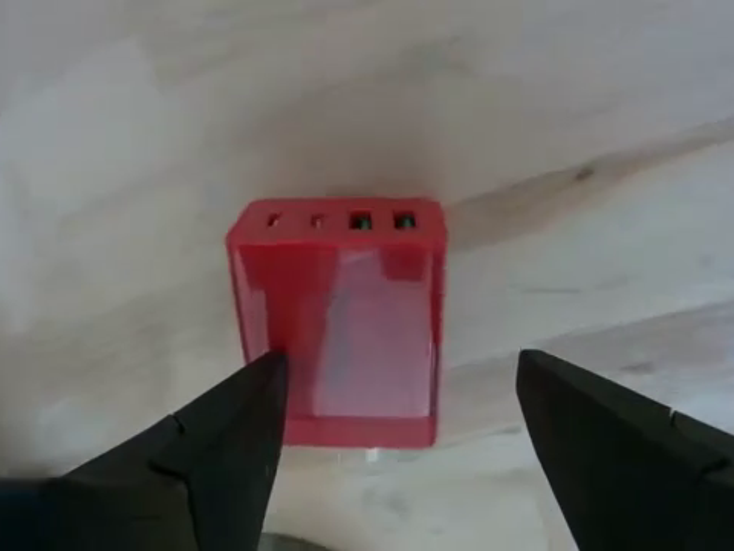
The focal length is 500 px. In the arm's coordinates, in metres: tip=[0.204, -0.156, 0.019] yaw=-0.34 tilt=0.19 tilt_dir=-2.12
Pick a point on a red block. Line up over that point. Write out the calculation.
Red block: at (337, 319)
Spot straight below the gripper: (399, 365)
Offset right in the picture ≈ -0.013 m
Offset up in the picture ≈ 0.011 m
Picture right, in the arm's axes = (cos(yaw), sin(yaw)) = (cos(-0.34), sin(-0.34)) = (0.943, -0.333)
Picture up, in the arm's axes = (-sin(yaw), cos(yaw)) = (0.333, 0.943)
Move = offset right × picture right + offset up × picture up = -0.013 × (0.943, -0.333) + 0.011 × (0.333, 0.943) = (-0.009, 0.015) m
Goal = tip + move = (0.204, -0.156) + (-0.009, 0.015) = (0.195, -0.141) m
Distance to move = √((-0.009)² + 0.015²) = 0.017 m
Lined up before the move (within 0.02 m)? 0.017 < 0.02, so yes
